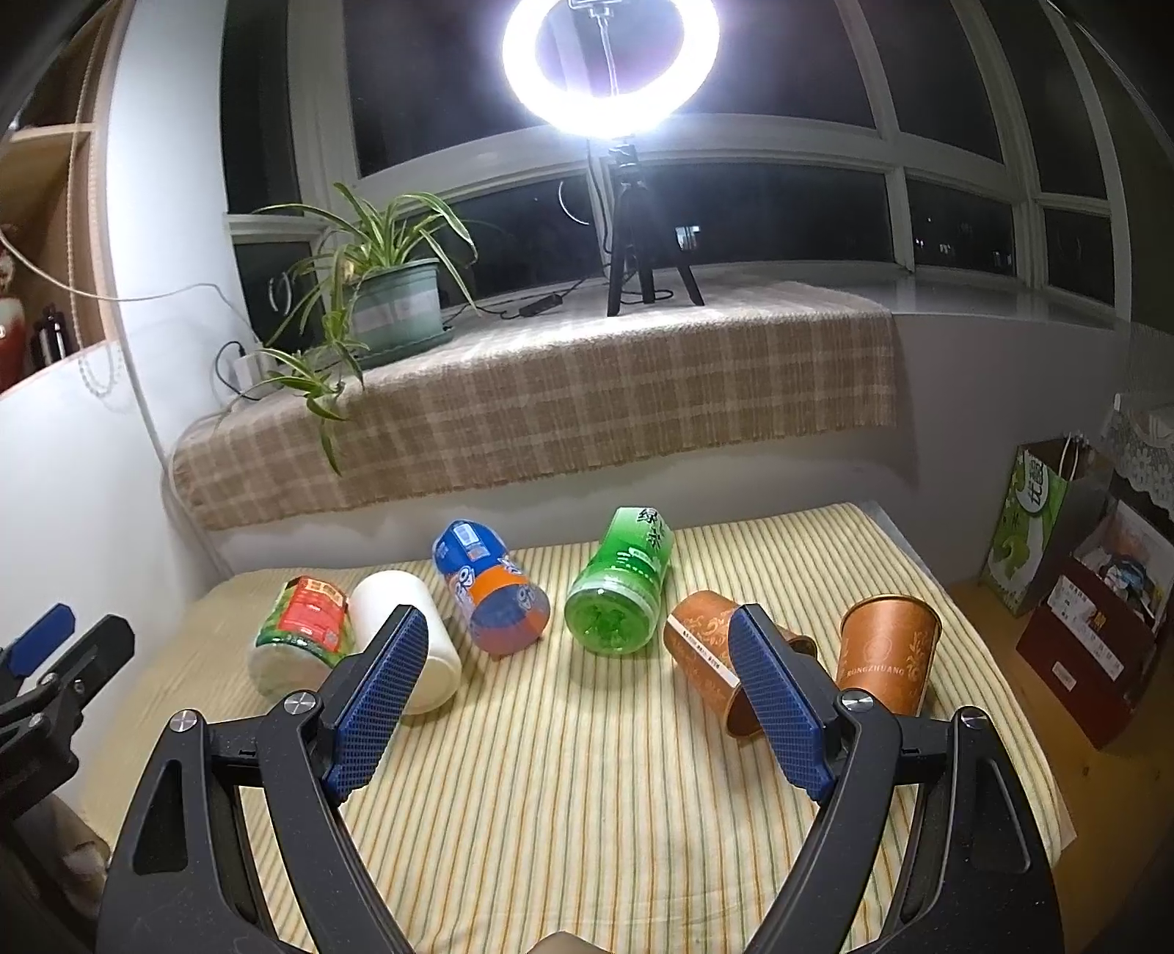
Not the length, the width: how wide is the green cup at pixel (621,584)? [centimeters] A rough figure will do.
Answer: 6 cm
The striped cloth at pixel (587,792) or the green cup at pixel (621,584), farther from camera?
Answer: The green cup
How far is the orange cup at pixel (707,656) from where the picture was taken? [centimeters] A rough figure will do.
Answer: 23 cm
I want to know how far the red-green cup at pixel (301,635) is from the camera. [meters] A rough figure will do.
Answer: 0.26 m
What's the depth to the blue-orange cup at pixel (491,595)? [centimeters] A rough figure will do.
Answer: 30 cm
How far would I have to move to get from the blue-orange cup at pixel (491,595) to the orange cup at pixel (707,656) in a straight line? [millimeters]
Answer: 149 mm
